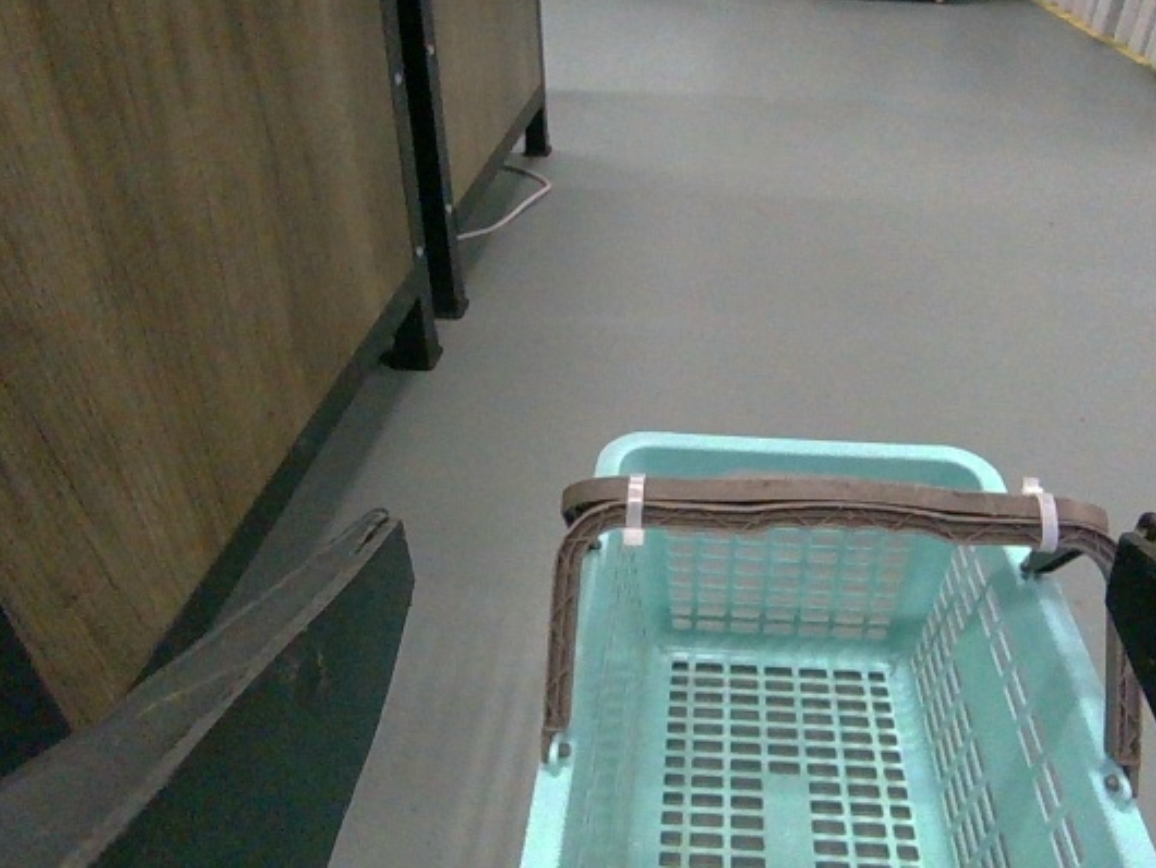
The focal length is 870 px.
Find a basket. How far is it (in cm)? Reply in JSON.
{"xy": [812, 683], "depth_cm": 68.5}
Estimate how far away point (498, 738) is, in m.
0.659
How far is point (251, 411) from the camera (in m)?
0.656
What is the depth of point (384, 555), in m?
0.092
